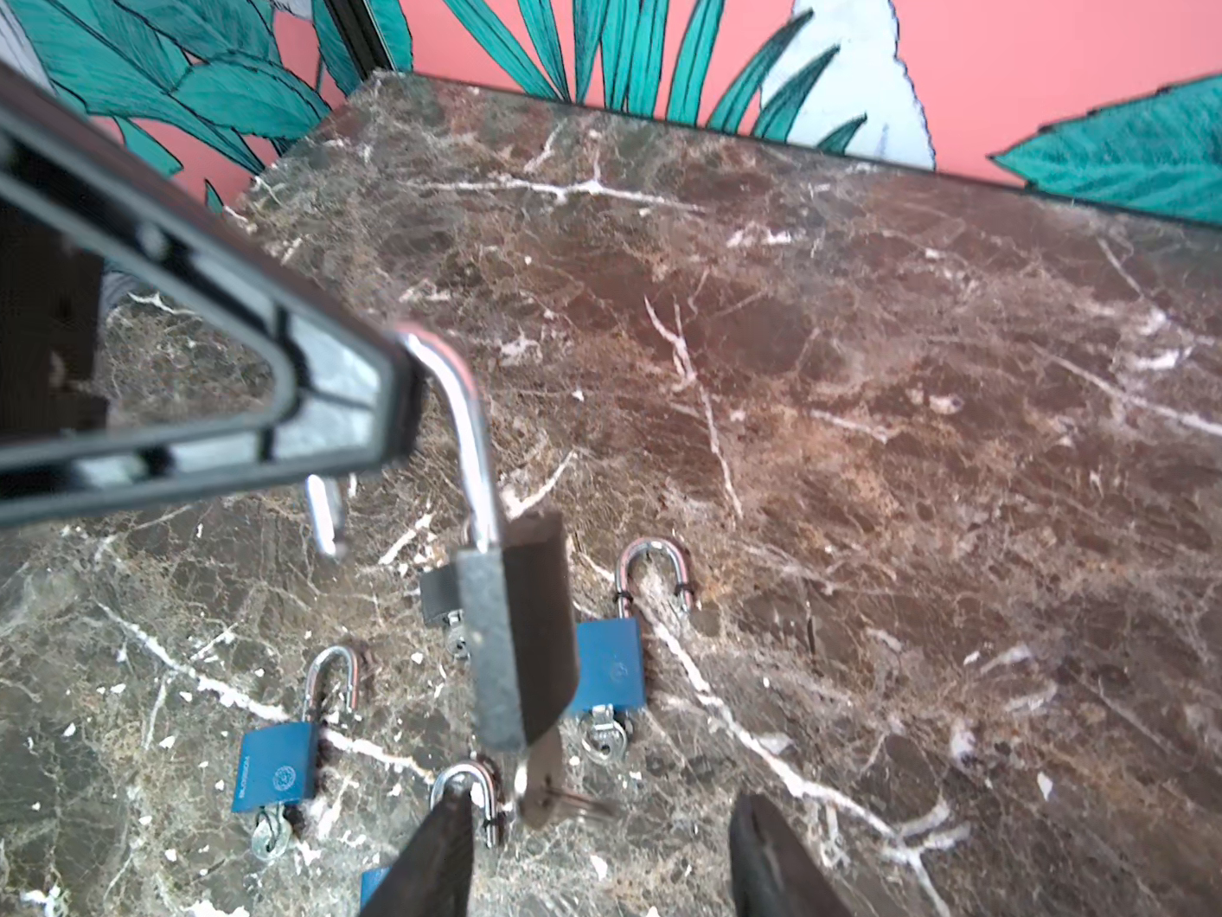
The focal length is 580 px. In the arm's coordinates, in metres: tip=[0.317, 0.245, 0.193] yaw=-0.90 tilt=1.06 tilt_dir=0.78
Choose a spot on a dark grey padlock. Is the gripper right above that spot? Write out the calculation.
Dark grey padlock: pixel (518, 629)
Going straight down, the gripper lands at: (677, 872)
Offset right in the image: about -0.003 m
Offset up in the image: about 0.020 m
Image right, in the arm's axes = (cos(yaw), sin(yaw)) = (cos(-0.90), sin(-0.90)) = (0.622, -0.783)
Image up, in the arm's axes = (-sin(yaw), cos(yaw)) = (0.783, 0.622)
Move = offset right * image right + offset up * image up = -0.003 * (0.622, -0.783) + 0.020 * (0.783, 0.622) = (0.014, 0.015) m
Target = tip + move = (0.317, 0.245) + (0.014, 0.015) = (0.331, 0.260) m
Length of the move = sqrt(0.014^2 + 0.015^2) = 0.021 m
Lined up (within 0.02 m)? 0.021 >= 0.02, so no
